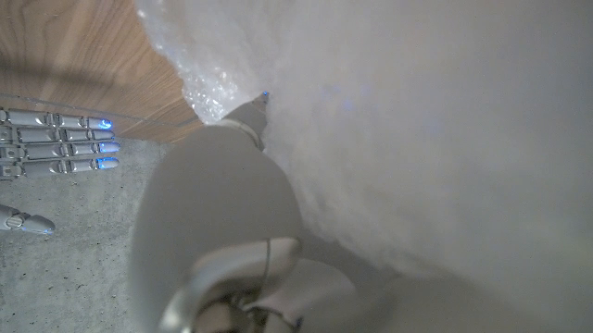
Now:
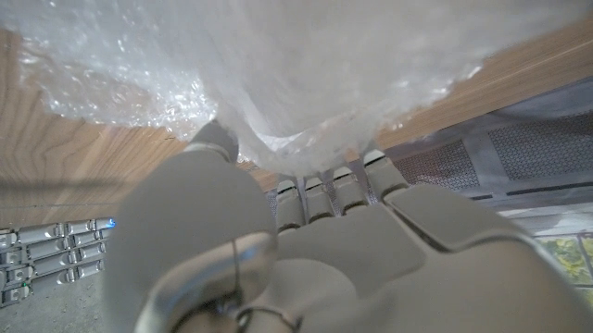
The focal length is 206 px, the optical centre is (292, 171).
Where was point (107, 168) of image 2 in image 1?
[94, 54]
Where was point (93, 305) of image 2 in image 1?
[85, 216]
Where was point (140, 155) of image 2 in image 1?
[130, 41]
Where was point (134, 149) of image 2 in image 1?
[123, 28]
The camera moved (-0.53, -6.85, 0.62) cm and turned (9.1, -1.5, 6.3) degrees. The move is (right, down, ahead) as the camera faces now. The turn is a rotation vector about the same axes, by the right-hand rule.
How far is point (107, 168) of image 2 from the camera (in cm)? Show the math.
In image 1: (94, 54)
Lens distortion: small, but non-square pixels can throw off triangulation
Estimated depth ≈ 30.7 cm
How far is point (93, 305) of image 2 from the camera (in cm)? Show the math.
In image 1: (85, 216)
Lens distortion: small, but non-square pixels can throw off triangulation
Estimated depth ≈ 57.3 cm
